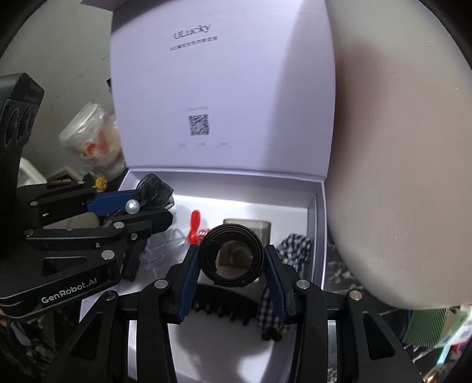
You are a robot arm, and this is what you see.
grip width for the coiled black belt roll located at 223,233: 1.6in
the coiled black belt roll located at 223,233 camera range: 4.5in
